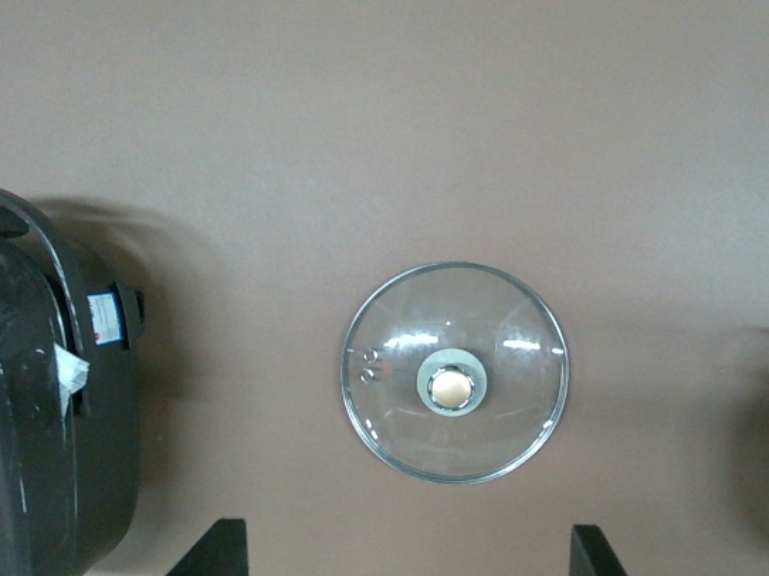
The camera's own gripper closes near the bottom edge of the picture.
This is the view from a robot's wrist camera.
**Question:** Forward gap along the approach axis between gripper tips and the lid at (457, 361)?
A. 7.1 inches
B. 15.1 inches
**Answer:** B

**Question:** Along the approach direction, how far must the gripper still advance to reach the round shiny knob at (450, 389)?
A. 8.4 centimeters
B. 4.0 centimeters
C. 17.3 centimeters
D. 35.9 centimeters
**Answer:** D

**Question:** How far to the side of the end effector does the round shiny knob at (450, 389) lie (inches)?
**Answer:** Right: 0.6 inches

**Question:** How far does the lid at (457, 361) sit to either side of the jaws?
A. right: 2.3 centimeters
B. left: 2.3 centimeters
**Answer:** A

